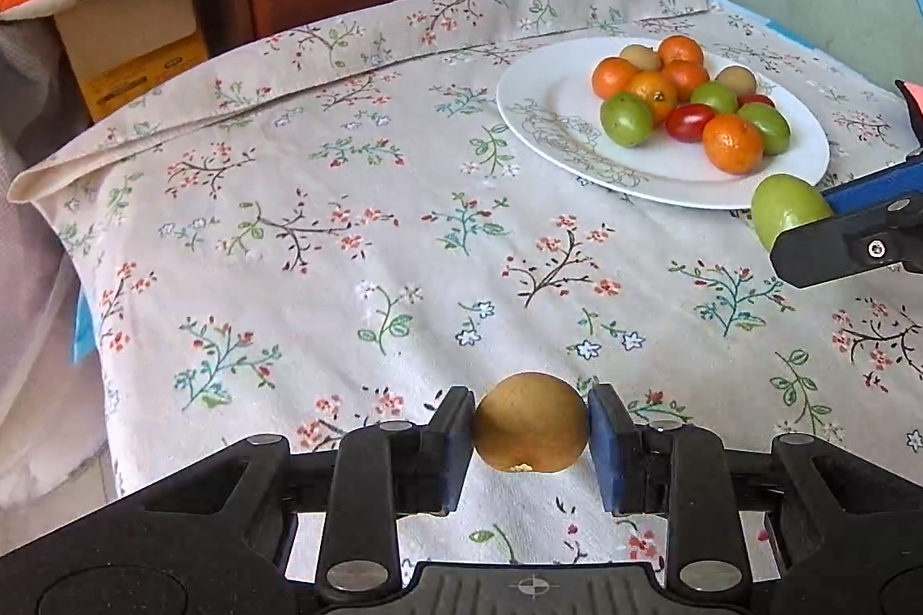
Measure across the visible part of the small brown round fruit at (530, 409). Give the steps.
Real size ≈ 2.6 cm
Opposite edges: (530, 372), (530, 471)
Size in pixels = 471 - 372 = 99 px
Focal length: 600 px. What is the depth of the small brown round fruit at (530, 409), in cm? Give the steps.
Depth = focal length × real size / size in pixels = 600 × 2.6 / 99 = 15.8 cm
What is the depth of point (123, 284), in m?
0.243
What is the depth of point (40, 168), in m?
0.277
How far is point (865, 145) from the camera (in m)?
0.375
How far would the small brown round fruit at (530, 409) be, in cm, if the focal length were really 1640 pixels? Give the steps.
Depth = focal length × real size / size in pixels = 1640 × 2.6 / 99 = 43.1 cm
